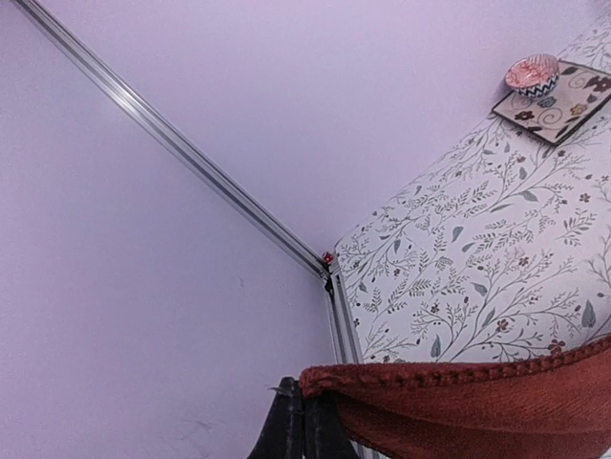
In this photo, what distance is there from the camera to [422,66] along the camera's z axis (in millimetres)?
535

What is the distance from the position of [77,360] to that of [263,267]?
0.38m

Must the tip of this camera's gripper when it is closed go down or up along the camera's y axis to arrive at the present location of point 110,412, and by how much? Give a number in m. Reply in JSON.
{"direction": "down", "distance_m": 0.101}

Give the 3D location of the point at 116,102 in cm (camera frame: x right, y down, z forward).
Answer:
(-33.7, -22.1, 49.8)

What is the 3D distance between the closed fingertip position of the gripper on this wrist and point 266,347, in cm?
35.9

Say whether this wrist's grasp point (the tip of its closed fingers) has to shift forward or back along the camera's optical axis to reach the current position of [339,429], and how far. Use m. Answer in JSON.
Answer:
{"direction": "back", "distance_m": 0.029}

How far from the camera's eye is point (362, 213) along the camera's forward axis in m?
0.69

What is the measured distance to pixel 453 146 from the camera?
612 millimetres

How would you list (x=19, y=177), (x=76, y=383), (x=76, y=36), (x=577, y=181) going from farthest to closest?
(x=76, y=36), (x=577, y=181), (x=19, y=177), (x=76, y=383)

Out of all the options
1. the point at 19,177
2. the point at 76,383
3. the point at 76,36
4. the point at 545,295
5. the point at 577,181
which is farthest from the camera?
the point at 76,36

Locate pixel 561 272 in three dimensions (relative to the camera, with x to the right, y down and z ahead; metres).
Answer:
(0.306, 0.056, 0.298)

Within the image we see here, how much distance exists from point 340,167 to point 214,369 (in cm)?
44.1

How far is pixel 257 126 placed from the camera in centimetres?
57.9

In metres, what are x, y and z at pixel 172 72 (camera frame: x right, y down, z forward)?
(-0.236, -0.275, 0.513)

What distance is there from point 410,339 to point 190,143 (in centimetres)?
50.6

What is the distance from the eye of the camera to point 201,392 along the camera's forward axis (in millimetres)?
294

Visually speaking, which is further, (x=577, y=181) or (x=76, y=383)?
(x=577, y=181)

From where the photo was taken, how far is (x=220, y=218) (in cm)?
55.5

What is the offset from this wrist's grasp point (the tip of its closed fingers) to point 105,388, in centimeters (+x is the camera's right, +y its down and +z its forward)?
(-16.5, 8.5, 12.1)

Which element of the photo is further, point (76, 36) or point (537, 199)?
point (76, 36)

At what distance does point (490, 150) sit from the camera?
0.52 metres

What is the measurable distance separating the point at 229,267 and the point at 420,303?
0.29 m

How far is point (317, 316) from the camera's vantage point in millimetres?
601

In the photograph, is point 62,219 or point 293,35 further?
point 293,35

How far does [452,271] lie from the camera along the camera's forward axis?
432 mm

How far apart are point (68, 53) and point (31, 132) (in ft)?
0.88

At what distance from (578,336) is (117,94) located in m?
0.76
